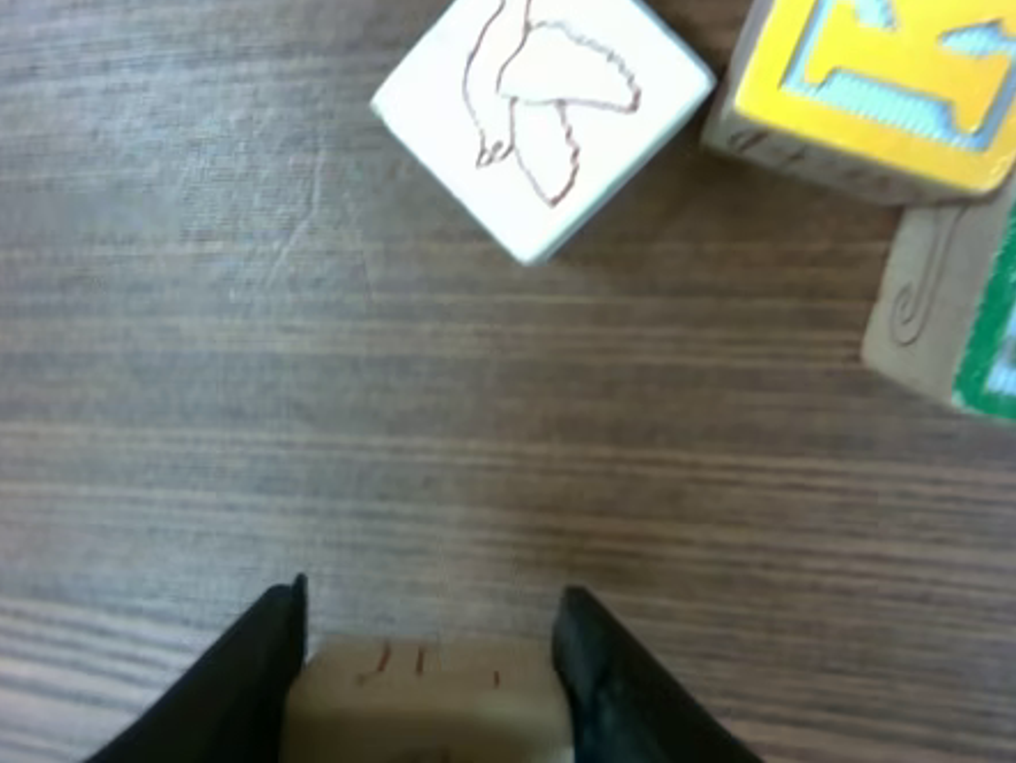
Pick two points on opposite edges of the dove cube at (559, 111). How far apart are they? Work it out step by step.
Physical span ≈ 2.9 cm
Endpoints: (454, 6), (626, 178)
Span in pixels = √((626 − 454)² + (178 − 6)²) = 243 px
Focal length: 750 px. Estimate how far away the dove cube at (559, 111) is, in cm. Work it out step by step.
Depth = focal length × physical span / span in pixels = 750 × 2.9 / 243 = 9.0 cm
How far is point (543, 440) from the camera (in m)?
0.126
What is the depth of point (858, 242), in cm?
11.0
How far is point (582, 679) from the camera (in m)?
0.078
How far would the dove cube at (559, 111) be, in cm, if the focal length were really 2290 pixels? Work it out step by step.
Depth = focal length × physical span / span in pixels = 2290 × 2.9 / 243 = 27.3 cm
